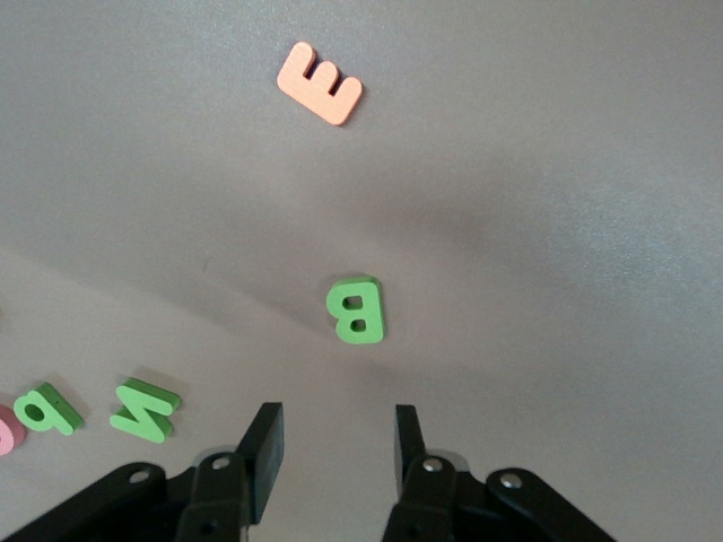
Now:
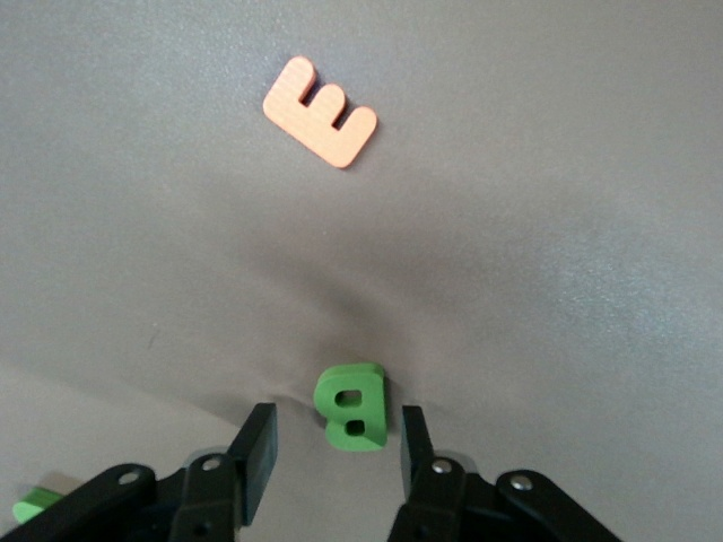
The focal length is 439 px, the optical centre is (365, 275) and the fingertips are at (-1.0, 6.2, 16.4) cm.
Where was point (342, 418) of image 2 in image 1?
[348, 318]
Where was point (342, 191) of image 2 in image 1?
[340, 143]
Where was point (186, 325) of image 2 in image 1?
[230, 252]
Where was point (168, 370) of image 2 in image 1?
[219, 286]
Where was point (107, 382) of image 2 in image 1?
[175, 296]
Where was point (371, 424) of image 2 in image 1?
[370, 322]
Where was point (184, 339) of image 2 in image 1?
[229, 262]
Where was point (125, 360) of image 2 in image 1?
[187, 280]
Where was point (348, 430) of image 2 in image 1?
[353, 327]
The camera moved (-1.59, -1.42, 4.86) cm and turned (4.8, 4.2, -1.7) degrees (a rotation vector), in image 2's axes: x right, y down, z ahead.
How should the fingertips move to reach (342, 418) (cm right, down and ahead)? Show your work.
Match in image 1: (348, 318)
Lens distortion: small
Without the rotation = (348, 318) rotated by (-4.8, -4.2, 1.7) degrees = (313, 355)
Disparity in y = 355 - 418 = -63 px
Pixels from centre = 355 - 275 = 80 px
Depth = (focal length × move down - pixels from centre × move ahead) / disparity = (439 × (-1.42) - 80 × 4.86) / (-63) = (-623.38 - 388.8) / (-63) = -1012.18 / (-63) = 16.1 cm
Right of the camera = (x - centre x) × depth / focal length = (342 - 365) × 16.1 / 439 = -0.8 cm
Down from the camera = (y - centre y) × depth / focal length = (418 - 275) × 16.1 / 439 = 5.2 cm
Offset = (right, down, depth) - fingertips = (-0.8, 5.2, 16.1) - (-1.0, 6.2, 16.4) = (0.2, -1.0, -0.3) cm
Is that point where the fingertips would close? maybe
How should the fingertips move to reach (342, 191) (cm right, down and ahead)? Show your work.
Match in image 1: (340, 143)
Lens distortion: small
Without the rotation = (340, 143) rotated by (-4.8, -4.2, 1.7) degrees = (312, 180)
Disparity in x = 312 - 342 = -30 px
Pixels from centre = 312 - 365 = -53 px
Depth = (focal length × move right - pixels from centre × move ahead) / disparity = (439 × (-1.59) - (-53) × 4.86) / (-30) = (-698.01 - (-257.58)) / (-30) = -440.43 / (-30) = 14.7 cm
Right of the camera = (x - centre x) × depth / focal length = (342 - 365) × 14.7 / 439 = -0.8 cm
Down from the camera = (y - centre y) × depth / focal length = (191 - 275) × 14.7 / 439 = -2.8 cm
Offset = (right, down, depth) - fingertips = (-0.8, -2.8, 14.7) - (-1.0, 6.2, 16.4) = (0.2, -9.0, -1.7) cm
Is that point where the fingertips would close? no
